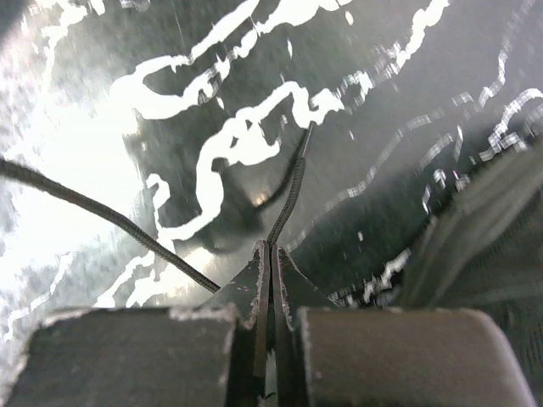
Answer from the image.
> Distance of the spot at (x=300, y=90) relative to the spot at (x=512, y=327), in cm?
about 13.1 cm
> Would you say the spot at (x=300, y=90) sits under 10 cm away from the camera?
no
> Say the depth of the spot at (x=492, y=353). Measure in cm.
about 3.1 cm
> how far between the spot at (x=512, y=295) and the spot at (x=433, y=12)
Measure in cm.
about 13.0 cm
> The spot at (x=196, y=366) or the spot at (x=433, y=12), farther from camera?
the spot at (x=433, y=12)
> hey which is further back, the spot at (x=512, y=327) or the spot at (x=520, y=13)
the spot at (x=520, y=13)
